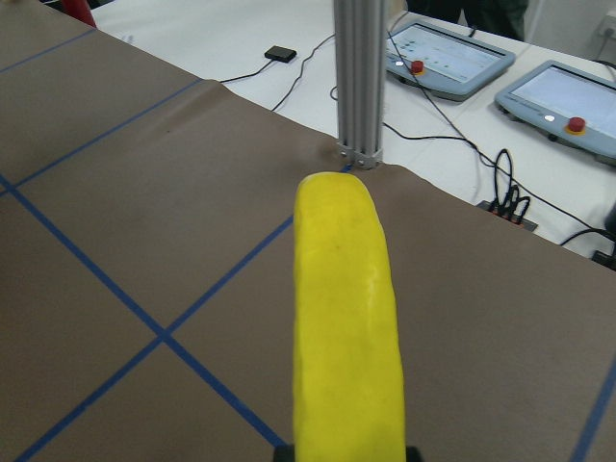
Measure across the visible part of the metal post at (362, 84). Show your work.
True span ~ 6.0 cm
Opposite edges: (337, 84), (382, 84)
Span in pixels = 382 - 337 = 45 px
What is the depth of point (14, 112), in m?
0.871
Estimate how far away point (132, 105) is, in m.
0.857
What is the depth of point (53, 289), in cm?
58.1
